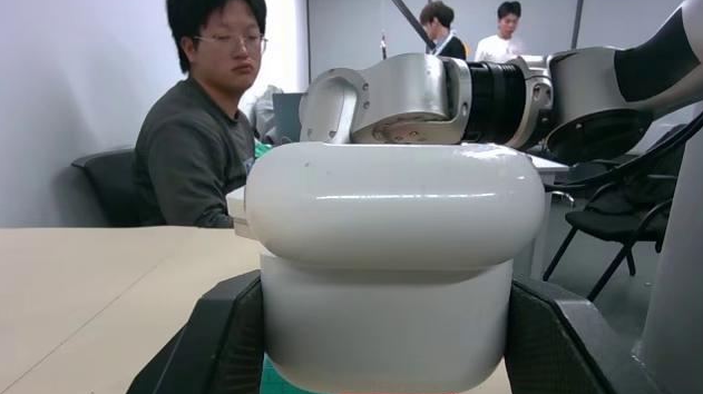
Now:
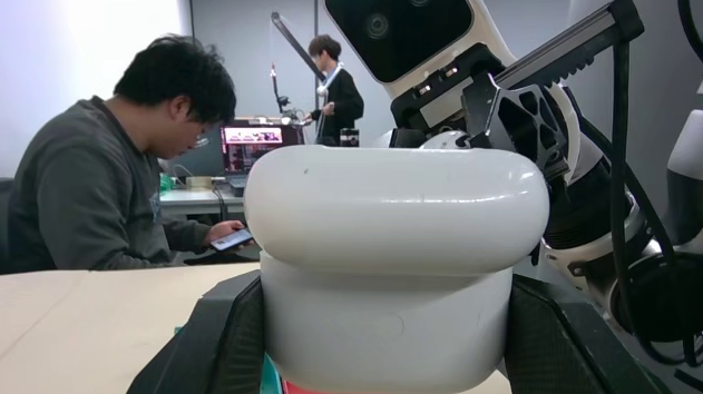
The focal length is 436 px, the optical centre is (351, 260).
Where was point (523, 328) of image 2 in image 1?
on the gripper
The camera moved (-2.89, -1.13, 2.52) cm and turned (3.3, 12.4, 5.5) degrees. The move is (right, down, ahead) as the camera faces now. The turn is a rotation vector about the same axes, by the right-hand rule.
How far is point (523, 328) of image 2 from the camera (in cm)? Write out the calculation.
Same point in image 1: it moves with the camera, so can't triangulate
Estimated depth ~ 8.4 cm
